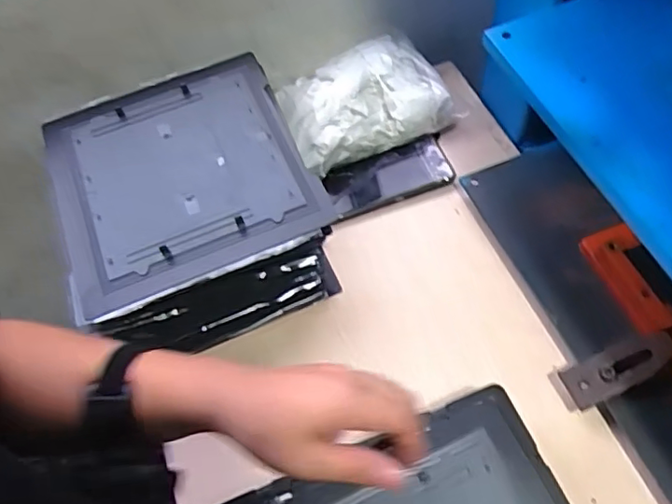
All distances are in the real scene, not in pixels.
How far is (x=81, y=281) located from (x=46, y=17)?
0.852 feet

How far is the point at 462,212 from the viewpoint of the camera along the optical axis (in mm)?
670

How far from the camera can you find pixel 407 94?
675mm

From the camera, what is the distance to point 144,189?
550mm

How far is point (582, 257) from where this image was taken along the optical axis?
0.583 metres

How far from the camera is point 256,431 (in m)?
0.346

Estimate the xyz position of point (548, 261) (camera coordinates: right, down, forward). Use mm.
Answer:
(216, 10, 606)

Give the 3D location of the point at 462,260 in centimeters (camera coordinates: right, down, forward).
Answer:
(13.7, 1.0, 64.4)

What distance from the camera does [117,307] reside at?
1.621 ft

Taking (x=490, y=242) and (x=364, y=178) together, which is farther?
(x=364, y=178)

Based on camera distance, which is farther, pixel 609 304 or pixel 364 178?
pixel 364 178

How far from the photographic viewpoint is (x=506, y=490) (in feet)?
1.495

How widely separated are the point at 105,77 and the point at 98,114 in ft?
0.200

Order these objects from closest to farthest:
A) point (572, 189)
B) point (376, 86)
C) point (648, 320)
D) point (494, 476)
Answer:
1. point (494, 476)
2. point (648, 320)
3. point (572, 189)
4. point (376, 86)

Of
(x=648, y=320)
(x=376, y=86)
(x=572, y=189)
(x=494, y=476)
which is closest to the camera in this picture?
(x=494, y=476)

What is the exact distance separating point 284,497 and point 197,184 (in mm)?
282

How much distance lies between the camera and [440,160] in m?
0.696

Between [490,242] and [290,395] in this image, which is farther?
[490,242]

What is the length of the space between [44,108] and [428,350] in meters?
0.477

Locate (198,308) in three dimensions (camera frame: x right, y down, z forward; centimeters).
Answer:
(-13.2, 5.4, 57.0)

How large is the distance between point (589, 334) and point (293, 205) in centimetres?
30.8

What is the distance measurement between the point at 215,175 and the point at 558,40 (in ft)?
1.042

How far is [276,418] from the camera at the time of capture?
346 mm
